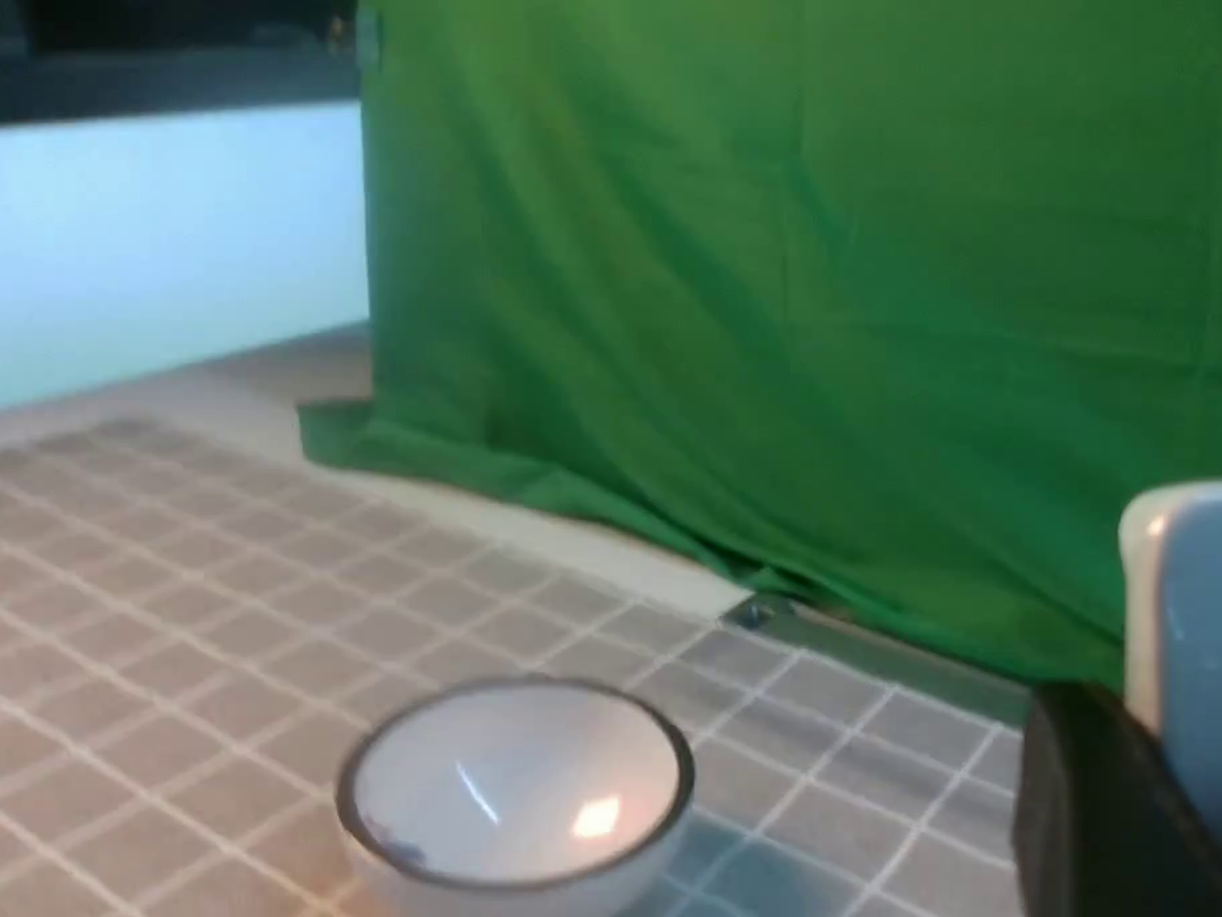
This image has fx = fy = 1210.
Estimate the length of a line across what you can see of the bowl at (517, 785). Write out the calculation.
Actual size ≈ 11.0 cm
Opposite edges: (336, 797), (690, 797)
Size in the image = 690 - 336 = 354 px
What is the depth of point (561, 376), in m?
0.676
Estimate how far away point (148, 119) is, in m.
1.340
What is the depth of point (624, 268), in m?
0.636
